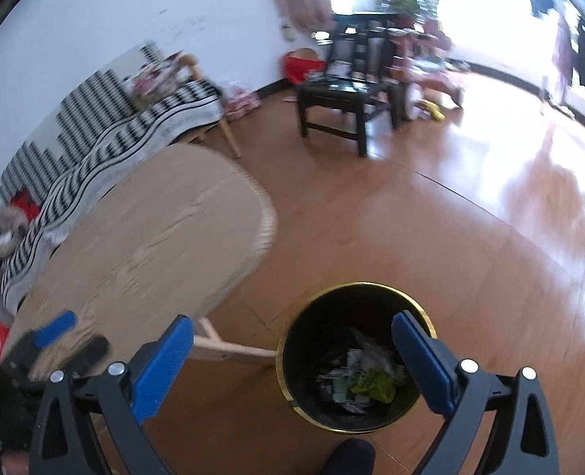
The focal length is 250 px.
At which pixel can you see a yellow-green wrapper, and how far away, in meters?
(377,386), 0.421 meters

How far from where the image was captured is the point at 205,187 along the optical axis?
1.173 ft

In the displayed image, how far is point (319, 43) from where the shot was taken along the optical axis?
6.163 ft

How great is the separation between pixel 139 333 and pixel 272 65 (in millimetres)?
2236

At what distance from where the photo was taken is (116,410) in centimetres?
4.2

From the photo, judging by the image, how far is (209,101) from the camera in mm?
970

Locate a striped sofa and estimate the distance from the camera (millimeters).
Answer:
[105,126], 1051 millimeters

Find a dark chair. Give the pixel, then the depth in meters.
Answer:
(345, 98), 0.903 meters

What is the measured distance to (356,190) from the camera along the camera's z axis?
91.0 cm

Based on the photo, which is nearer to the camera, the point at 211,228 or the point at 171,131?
the point at 211,228

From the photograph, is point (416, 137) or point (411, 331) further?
point (416, 137)

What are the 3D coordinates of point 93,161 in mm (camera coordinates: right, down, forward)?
(-901, -357, 802)

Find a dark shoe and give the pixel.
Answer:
(345,474)

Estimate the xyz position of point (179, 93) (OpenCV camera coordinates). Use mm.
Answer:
(-520, -671, 911)

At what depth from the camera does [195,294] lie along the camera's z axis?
9.32 inches

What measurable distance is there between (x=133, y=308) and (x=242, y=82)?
6.591ft

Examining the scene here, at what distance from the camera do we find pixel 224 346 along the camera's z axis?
420mm

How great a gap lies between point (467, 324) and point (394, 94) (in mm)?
1039

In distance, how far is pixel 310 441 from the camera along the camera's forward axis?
0.438 meters

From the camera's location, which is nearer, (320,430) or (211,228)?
(211,228)

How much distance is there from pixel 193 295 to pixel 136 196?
0.328m
